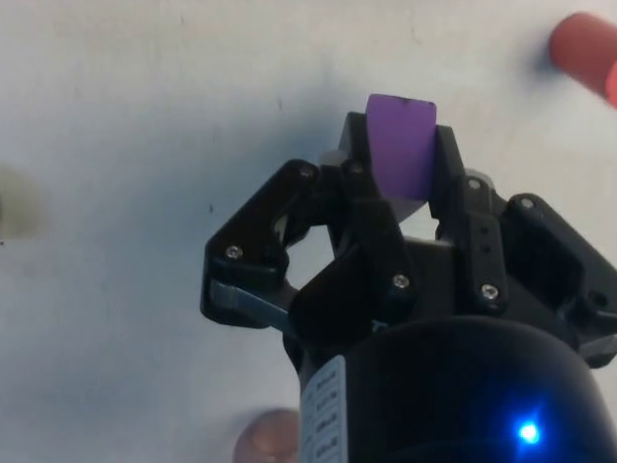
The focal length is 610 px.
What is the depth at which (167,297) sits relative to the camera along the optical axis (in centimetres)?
35.8

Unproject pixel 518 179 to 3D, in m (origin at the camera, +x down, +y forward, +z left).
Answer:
(-0.029, 0.341, -0.117)

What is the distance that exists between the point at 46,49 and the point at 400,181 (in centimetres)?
17.7

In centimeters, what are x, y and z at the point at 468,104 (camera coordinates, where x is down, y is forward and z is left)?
(-6.5, 31.5, -8.2)

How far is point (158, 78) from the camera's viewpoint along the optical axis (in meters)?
0.29

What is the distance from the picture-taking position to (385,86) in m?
0.30

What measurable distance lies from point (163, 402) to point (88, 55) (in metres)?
0.23

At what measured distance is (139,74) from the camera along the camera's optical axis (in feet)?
0.95

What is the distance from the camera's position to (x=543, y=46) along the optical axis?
0.30 metres

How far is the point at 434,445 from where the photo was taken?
0.328ft

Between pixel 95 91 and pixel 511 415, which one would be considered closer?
pixel 511 415

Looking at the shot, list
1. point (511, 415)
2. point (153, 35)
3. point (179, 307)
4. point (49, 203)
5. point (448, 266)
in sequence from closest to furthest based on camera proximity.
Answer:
point (511, 415) → point (448, 266) → point (153, 35) → point (49, 203) → point (179, 307)

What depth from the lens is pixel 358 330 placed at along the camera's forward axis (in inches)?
5.43

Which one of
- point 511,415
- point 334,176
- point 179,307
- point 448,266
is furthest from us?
point 179,307

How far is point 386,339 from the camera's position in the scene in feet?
0.40

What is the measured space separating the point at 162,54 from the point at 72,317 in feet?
0.55

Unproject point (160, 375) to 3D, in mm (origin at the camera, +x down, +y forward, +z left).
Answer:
(92, 388, 95)

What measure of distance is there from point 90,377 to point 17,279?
0.08m

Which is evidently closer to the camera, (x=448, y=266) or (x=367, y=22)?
(x=448, y=266)

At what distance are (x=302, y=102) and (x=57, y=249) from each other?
0.512ft

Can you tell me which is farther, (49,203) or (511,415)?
(49,203)

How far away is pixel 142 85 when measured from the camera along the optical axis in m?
0.29

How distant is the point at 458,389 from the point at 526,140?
0.826 ft
